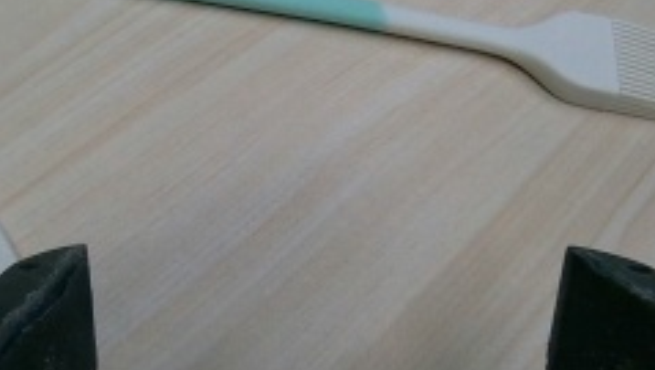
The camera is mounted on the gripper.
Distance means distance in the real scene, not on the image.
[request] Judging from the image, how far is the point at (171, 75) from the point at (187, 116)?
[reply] 1.5 cm
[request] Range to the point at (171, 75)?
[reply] 16.5 cm
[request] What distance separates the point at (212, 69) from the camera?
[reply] 16.9 cm
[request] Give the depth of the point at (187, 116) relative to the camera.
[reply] 15.9 cm
